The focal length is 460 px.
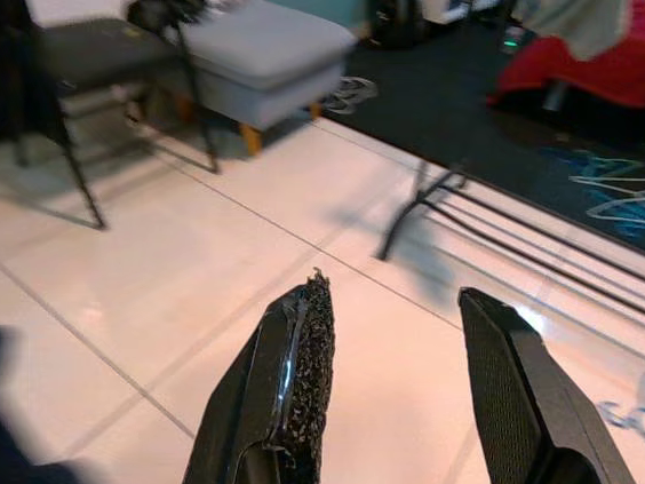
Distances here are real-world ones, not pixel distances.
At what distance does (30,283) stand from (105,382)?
310 millimetres

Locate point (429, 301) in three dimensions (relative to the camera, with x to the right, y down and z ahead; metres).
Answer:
(0.241, 0.134, 1.044)

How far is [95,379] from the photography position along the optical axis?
34.11 inches

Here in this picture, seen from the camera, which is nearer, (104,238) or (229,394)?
(229,394)

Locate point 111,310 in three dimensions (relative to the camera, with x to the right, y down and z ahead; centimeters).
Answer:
(-42.6, 13.9, 96.4)

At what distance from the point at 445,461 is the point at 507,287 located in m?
0.47

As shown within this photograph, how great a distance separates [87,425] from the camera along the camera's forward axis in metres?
0.81

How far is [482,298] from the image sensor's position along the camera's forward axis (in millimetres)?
108

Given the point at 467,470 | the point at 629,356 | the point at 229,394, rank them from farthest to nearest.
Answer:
the point at 629,356
the point at 467,470
the point at 229,394

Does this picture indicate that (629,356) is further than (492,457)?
Yes

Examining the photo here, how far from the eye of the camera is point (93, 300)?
3.215 feet

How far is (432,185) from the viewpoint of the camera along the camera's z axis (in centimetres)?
118.3

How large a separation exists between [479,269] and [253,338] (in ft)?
3.71

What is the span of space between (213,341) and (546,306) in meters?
0.74

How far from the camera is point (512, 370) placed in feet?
0.25

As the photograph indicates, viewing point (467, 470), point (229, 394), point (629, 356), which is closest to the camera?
point (229, 394)

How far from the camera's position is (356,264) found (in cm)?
111.9

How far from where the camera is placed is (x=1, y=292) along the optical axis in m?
0.99

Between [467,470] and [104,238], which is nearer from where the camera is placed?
[467,470]

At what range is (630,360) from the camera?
0.96 metres

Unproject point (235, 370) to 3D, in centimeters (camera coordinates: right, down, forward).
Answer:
(-1.5, 2.2, 8.0)

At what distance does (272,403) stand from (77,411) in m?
0.91
